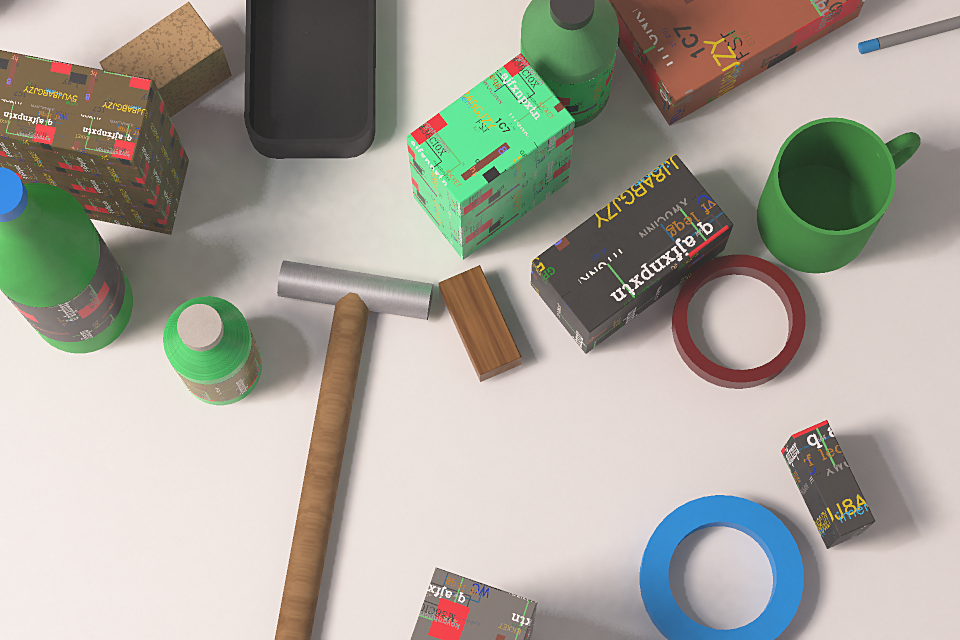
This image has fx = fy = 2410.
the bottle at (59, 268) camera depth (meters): 1.6
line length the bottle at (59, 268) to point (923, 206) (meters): 0.6
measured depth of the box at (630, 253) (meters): 1.7
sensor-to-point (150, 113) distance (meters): 1.6
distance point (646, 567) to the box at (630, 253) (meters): 0.2
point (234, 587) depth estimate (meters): 1.7
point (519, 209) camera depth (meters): 1.7
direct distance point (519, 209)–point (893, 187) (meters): 0.3
